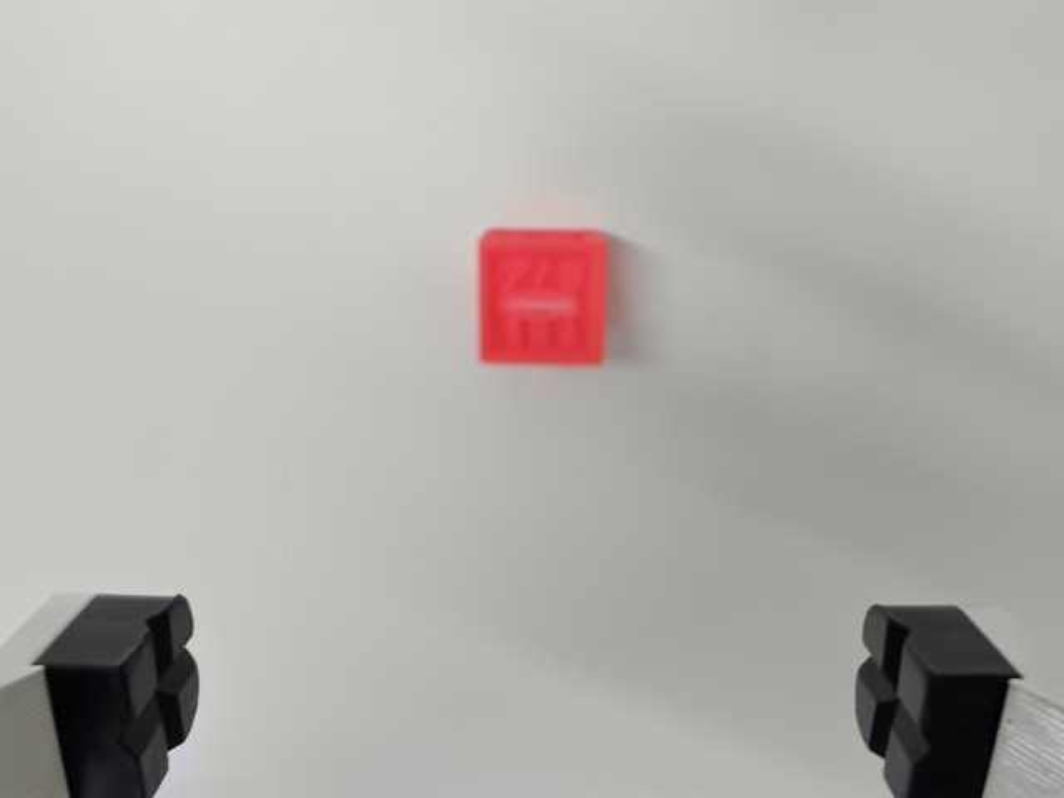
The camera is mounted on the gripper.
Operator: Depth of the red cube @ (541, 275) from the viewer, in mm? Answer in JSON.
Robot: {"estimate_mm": 355}
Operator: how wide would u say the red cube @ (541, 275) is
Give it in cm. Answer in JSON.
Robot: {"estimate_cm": 5.2}
